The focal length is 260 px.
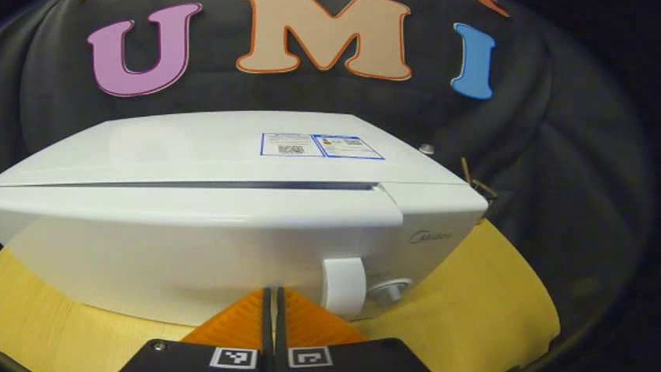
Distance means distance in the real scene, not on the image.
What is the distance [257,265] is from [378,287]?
0.332ft

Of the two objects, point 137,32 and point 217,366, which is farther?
point 137,32

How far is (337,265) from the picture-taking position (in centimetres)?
12.5

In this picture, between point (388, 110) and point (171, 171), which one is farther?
point (388, 110)

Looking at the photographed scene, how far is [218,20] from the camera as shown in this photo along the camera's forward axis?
33.2cm

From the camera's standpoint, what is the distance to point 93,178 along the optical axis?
0.324ft

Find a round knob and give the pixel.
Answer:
(390, 291)

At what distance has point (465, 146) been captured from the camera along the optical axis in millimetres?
566

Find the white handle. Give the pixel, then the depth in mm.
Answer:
(344, 288), 120 mm

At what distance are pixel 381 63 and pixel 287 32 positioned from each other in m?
0.20

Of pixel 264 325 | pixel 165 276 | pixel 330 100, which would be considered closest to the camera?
pixel 264 325

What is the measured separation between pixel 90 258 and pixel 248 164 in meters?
0.12

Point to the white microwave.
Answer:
(210, 227)

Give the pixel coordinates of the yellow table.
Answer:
(476, 305)

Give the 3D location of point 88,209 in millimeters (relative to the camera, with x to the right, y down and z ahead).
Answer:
(-113, 11, 76)

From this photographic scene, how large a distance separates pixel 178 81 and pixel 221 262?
45.8 centimetres

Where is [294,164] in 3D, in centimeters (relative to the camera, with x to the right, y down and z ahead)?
(-2.1, -1.5, 15.0)

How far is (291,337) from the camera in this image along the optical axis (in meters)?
0.08

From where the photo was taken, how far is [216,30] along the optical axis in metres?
0.34

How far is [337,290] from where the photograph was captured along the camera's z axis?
11.9 cm

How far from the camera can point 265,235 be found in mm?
102
